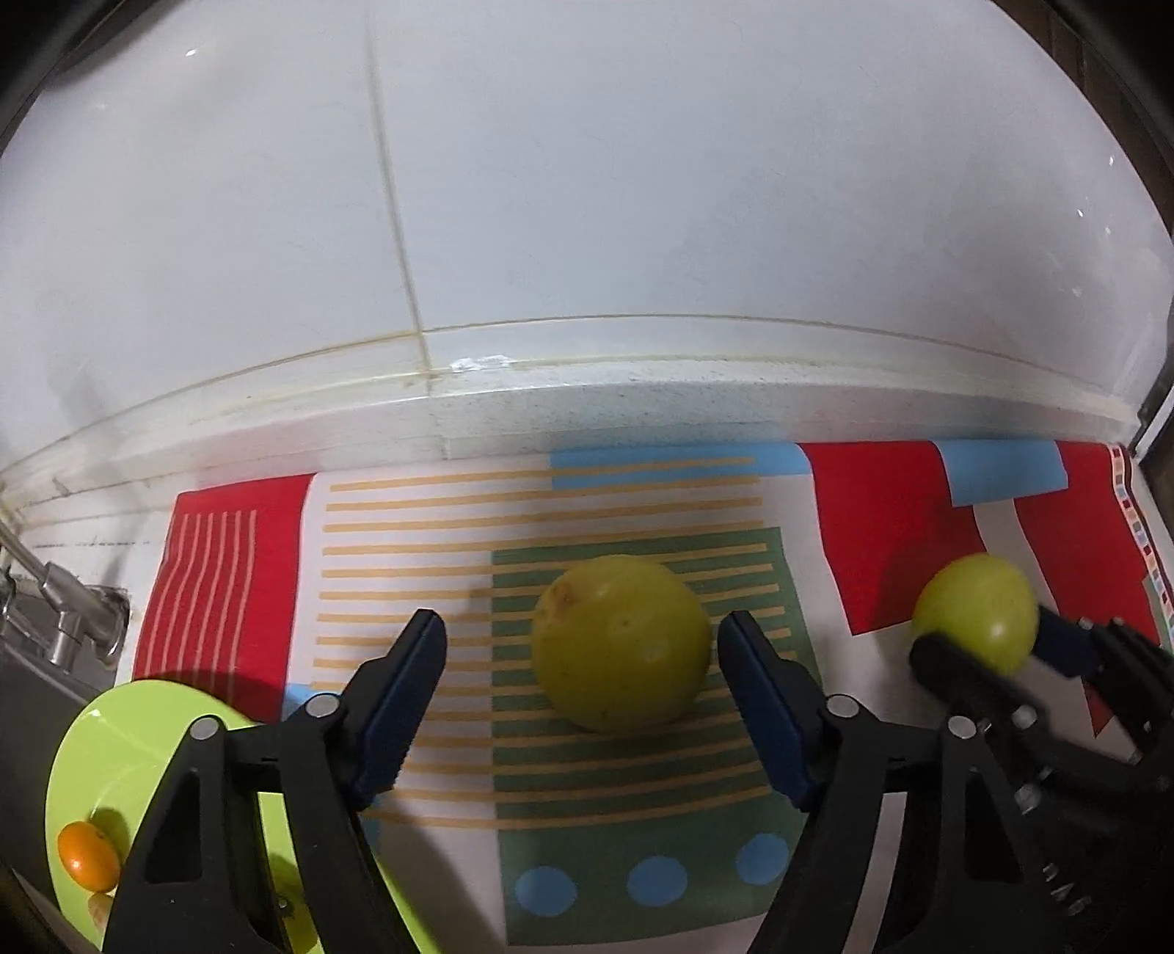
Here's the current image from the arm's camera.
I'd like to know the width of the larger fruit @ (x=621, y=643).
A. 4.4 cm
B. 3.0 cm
A. 4.4 cm

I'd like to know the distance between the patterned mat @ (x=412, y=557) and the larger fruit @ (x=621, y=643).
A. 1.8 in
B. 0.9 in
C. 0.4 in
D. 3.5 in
D. 3.5 in

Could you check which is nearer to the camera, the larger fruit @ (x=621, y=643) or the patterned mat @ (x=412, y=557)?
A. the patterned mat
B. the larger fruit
B. the larger fruit

